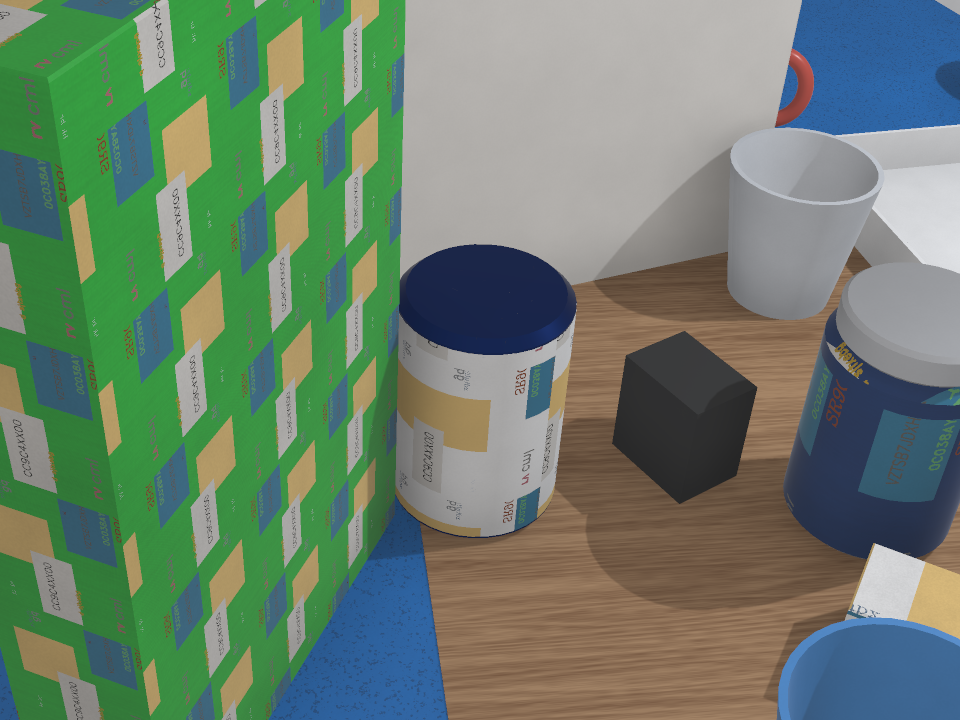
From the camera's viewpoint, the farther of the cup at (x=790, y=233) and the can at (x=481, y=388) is the cup.
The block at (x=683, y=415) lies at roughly 58.1cm from the camera.
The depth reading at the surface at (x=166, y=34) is 30.7cm.
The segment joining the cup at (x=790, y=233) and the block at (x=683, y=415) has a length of 15.0cm.
